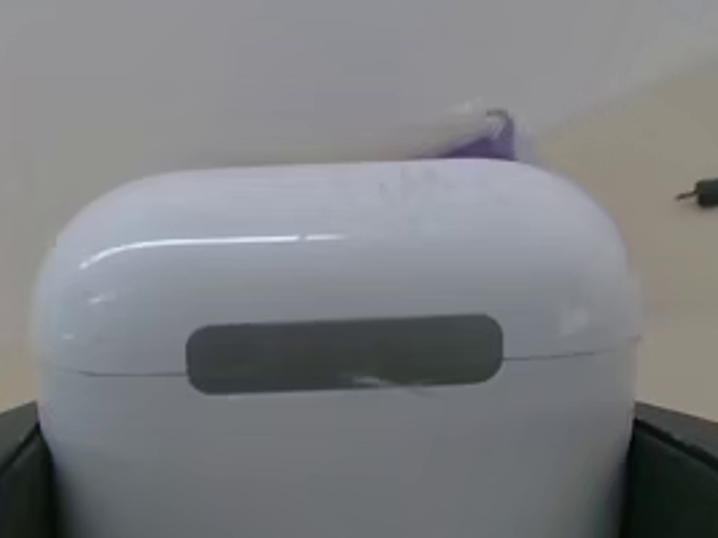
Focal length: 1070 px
What's the distance between the spot at x=82, y=515 and the closed white case located at x=340, y=404? Tell me briefly.
Looks like 2.3 cm.
Let me know the depth of the closed white case located at x=340, y=404. Tell me briefly.
It's roughly 8.3 cm from the lens.
What distance is the spot at x=95, y=229 from the camera at? Tell me briefly.
8.3 cm from the camera.
Say the depth of the spot at x=82, y=515. Tell me briefly.
I'd estimate 8.4 cm.
Work out how far the spot at x=127, y=525 is from the camera's viewpoint. Tell me briefly.
Looks like 8.4 cm.
